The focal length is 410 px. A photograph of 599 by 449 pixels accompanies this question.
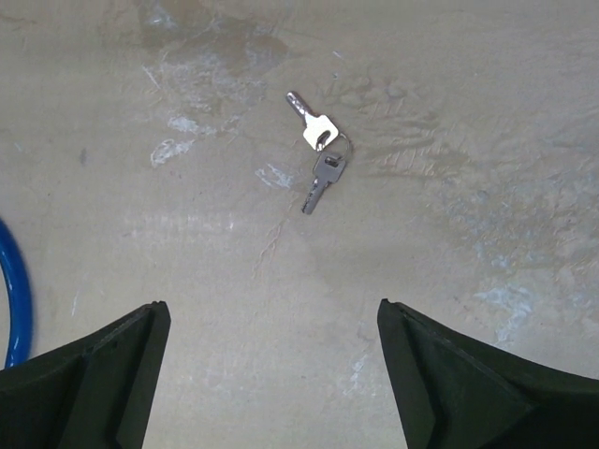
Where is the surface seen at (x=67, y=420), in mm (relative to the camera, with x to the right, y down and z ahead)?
(-45, 38, 75)

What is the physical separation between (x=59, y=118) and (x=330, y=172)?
0.195m

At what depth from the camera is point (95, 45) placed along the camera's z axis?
27.2cm

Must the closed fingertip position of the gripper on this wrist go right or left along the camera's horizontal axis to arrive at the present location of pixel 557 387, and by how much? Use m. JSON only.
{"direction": "right", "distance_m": 0.050}

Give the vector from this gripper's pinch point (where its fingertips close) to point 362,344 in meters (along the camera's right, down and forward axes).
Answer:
(0.049, 0.048, 0.112)

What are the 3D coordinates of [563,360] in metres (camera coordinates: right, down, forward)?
(0.156, 0.081, 0.245)

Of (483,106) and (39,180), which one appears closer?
(483,106)

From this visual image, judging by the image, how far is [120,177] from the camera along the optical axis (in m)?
0.274

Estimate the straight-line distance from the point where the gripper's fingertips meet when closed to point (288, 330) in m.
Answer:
0.125

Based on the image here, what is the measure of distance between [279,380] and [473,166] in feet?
0.596

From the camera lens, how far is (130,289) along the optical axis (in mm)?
278

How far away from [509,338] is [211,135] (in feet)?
0.735

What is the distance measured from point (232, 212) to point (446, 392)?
0.640 ft

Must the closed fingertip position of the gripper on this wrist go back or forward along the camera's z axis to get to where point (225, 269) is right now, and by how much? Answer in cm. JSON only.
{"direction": "forward", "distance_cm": 12.1}

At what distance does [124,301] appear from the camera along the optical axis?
10.99 inches

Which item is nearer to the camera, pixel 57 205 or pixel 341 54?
pixel 341 54

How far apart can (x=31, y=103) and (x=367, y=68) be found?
0.772 feet

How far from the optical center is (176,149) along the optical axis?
0.268 meters

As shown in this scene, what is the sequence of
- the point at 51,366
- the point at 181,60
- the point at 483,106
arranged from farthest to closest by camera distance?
the point at 181,60 → the point at 483,106 → the point at 51,366

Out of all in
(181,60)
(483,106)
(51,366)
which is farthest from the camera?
(181,60)

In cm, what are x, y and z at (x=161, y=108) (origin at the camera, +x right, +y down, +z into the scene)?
(-9.3, -7.8, 26.8)

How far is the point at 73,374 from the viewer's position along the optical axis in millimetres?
79

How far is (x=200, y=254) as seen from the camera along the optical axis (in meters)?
0.270

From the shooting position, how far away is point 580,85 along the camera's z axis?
23.6cm

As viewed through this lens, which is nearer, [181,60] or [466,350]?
[466,350]

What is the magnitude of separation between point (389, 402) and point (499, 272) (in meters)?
0.105

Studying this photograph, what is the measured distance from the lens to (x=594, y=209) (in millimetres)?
238
